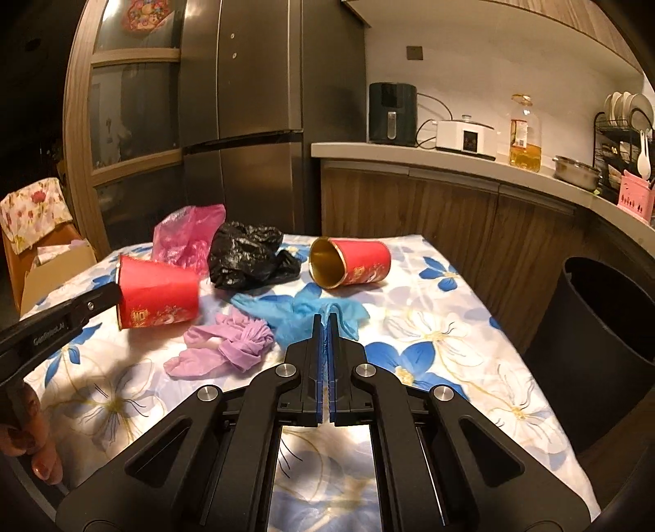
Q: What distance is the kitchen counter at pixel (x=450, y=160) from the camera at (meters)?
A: 0.62 meters
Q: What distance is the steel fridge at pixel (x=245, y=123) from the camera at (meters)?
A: 0.76 meters
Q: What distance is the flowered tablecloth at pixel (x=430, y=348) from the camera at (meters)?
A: 0.21 meters
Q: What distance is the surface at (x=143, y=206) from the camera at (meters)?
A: 0.99 meters
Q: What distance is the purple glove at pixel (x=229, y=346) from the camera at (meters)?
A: 0.17 meters
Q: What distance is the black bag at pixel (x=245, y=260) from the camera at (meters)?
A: 0.26 meters
